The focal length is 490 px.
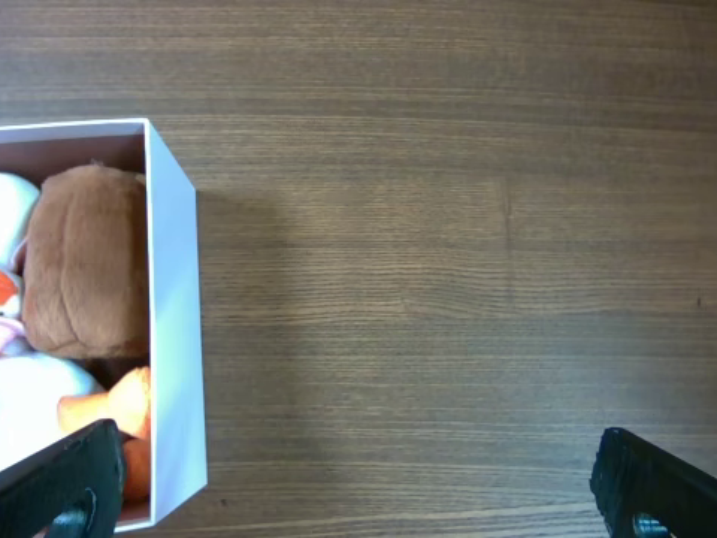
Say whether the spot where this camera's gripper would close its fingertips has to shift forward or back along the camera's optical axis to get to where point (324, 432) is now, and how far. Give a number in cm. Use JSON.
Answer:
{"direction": "forward", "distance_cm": 20.5}

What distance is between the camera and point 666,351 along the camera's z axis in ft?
1.063

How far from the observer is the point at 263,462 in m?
0.294

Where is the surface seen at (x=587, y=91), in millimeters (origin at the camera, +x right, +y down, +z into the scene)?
(178, -137, 370)

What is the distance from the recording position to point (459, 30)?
377mm

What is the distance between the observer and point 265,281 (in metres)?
0.320

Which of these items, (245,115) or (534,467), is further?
(245,115)

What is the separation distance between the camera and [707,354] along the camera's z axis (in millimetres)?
325

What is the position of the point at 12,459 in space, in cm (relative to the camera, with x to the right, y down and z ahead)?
(-16.2, 8.9, 22.8)

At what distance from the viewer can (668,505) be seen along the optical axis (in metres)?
0.073

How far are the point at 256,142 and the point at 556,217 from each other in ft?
0.722

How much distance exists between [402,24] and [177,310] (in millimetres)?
275

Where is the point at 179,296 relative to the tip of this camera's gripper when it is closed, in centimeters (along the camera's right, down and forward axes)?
(-9.9, -1.9, 17.1)

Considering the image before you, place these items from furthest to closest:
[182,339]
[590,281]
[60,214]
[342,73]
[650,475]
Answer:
[342,73]
[590,281]
[182,339]
[60,214]
[650,475]

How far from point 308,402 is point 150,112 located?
23.0 cm

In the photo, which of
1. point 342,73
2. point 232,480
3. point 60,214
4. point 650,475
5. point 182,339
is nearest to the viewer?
point 650,475

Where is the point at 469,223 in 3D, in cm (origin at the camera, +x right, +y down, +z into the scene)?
(7.8, -3.2, 33.8)

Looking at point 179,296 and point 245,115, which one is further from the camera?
point 245,115

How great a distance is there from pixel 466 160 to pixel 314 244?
0.415ft

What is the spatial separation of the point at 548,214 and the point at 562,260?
0.035 metres

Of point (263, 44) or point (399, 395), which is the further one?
point (263, 44)

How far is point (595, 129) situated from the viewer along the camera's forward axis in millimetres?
363

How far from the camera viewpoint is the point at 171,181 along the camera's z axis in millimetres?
272

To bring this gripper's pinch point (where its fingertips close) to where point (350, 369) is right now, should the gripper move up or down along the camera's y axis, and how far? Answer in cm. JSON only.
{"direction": "down", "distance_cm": 3.0}

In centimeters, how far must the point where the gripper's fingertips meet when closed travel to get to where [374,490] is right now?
22.2

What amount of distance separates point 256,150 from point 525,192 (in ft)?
0.637

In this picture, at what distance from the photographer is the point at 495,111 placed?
0.361 metres
